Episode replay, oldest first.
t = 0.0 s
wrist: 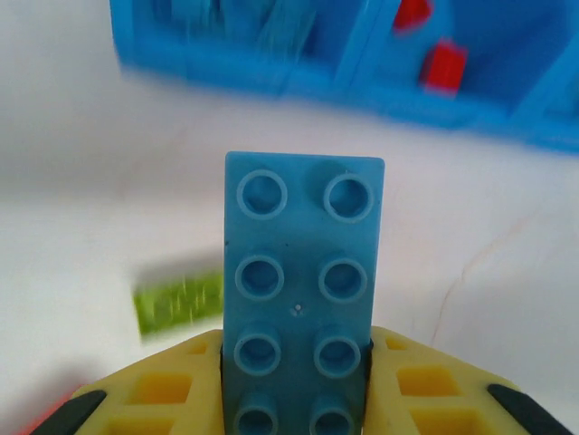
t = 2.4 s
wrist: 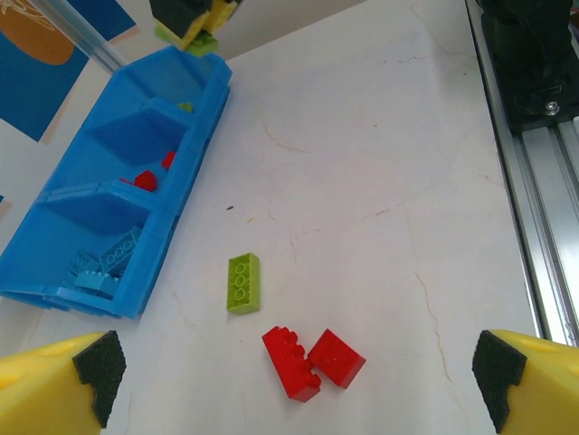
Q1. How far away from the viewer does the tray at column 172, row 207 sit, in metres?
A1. The scene depth at the tray at column 172, row 207 is 0.517 m.

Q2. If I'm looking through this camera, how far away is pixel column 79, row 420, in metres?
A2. Looking through the camera, pixel column 79, row 420 is about 0.078 m away.

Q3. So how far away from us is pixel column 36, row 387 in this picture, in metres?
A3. The camera is separated from pixel column 36, row 387 by 0.066 m.

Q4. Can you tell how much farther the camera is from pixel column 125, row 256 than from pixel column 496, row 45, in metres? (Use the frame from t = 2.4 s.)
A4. Seen from the camera, pixel column 125, row 256 lies further off than pixel column 496, row 45 by about 0.124 m.

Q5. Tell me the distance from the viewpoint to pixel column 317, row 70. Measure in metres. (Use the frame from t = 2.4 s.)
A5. The scene depth at pixel column 317, row 70 is 0.573 m.

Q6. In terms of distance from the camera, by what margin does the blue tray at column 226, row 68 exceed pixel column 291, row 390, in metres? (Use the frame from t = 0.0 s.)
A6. Behind pixel column 291, row 390, at a greater camera distance, sits the blue tray at column 226, row 68, by 0.160 m.

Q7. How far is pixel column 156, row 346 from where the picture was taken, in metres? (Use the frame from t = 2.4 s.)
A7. Relative to the camera, pixel column 156, row 346 sits at a depth of 0.440 m.

